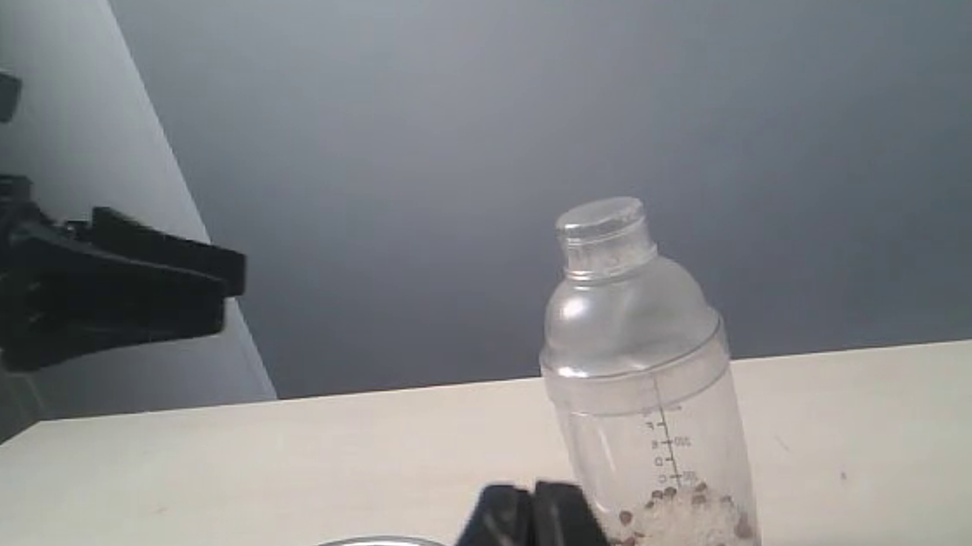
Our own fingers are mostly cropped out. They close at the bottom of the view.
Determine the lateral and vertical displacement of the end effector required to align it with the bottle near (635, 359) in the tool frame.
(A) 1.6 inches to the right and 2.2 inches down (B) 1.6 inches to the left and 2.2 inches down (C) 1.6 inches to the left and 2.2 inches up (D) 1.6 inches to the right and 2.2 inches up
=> (A) 1.6 inches to the right and 2.2 inches down
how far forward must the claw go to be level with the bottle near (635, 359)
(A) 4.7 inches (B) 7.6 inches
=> (B) 7.6 inches
